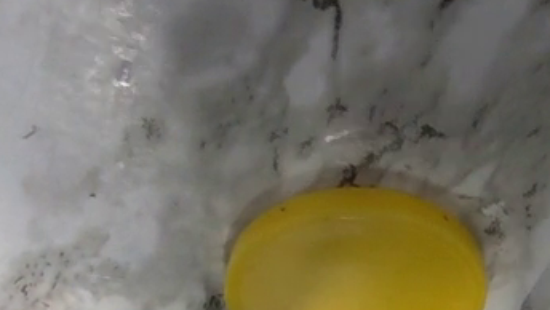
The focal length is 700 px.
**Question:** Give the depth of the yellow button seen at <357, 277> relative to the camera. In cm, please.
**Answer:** 12.6 centimeters

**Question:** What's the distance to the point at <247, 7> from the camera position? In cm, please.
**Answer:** 10.1 centimeters

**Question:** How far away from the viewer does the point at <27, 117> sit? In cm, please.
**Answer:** 11.7 centimeters

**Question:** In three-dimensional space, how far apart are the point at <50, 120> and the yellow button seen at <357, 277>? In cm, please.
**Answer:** 5.7 centimeters

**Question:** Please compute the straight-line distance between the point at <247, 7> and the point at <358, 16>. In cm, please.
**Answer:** 1.5 centimeters

